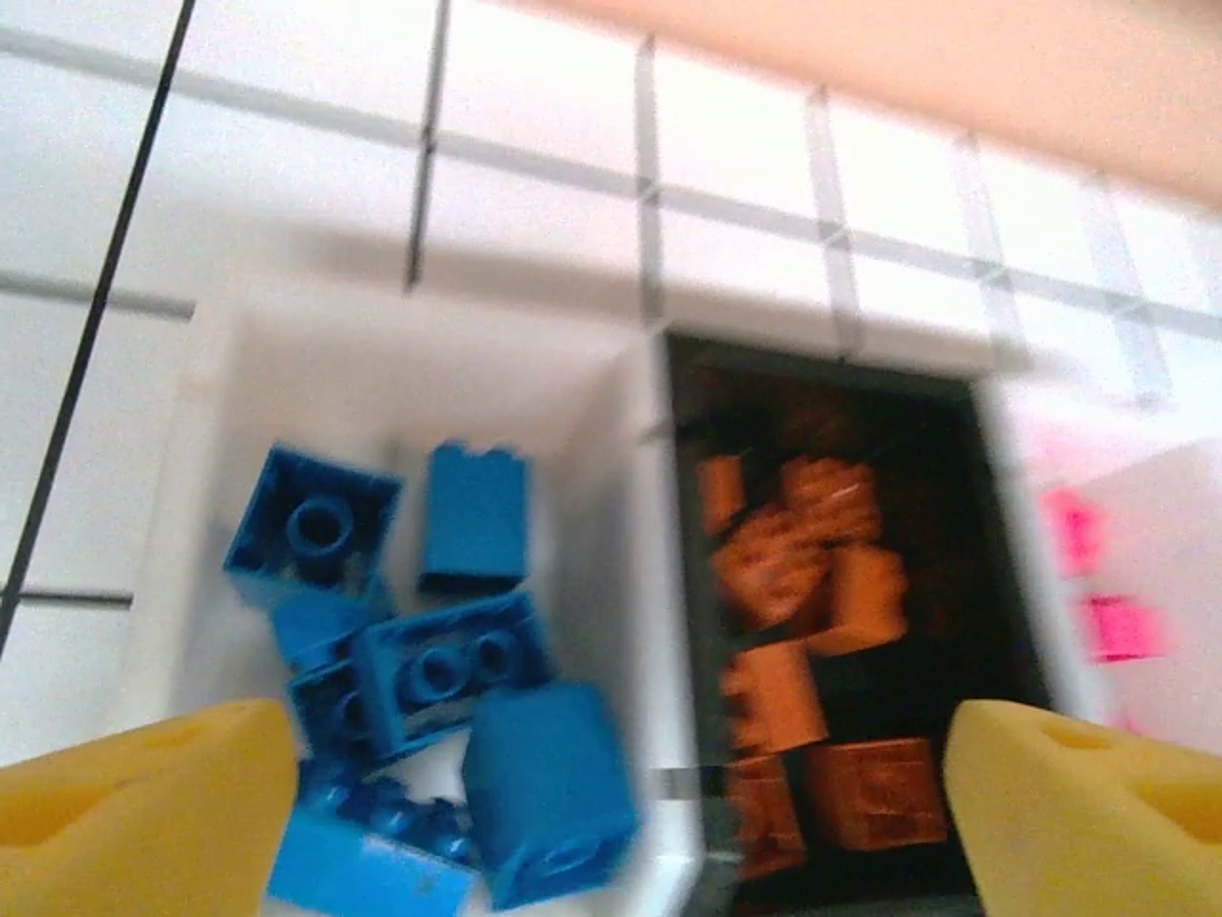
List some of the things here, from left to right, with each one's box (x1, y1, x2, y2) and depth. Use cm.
- white plastic bin: [111, 283, 701, 917]; 21.6 cm
- blue toy brick: [223, 443, 403, 617]; 17.6 cm
- blue toy brick: [267, 762, 475, 917]; 17.0 cm
- blue toy brick: [271, 594, 372, 672]; 18.9 cm
- blue toy brick: [288, 661, 376, 768]; 19.5 cm
- blue toy brick: [351, 592, 554, 760]; 18.8 cm
- blue toy brick: [418, 441, 529, 594]; 22.5 cm
- blue toy brick: [462, 682, 638, 909]; 17.0 cm
- black plastic bin: [668, 334, 1048, 915]; 24.3 cm
- orange toy brick: [699, 455, 745, 535]; 26.0 cm
- orange toy brick: [712, 506, 829, 629]; 26.6 cm
- orange toy brick: [722, 640, 827, 755]; 23.7 cm
- orange toy brick: [726, 757, 806, 879]; 22.9 cm
- orange toy brick: [781, 458, 882, 543]; 28.3 cm
- orange toy brick: [806, 544, 907, 655]; 26.4 cm
- orange toy brick: [808, 737, 947, 852]; 24.5 cm
- pink toy brick: [1043, 487, 1102, 577]; 32.1 cm
- pink toy brick: [1083, 594, 1169, 663]; 29.5 cm

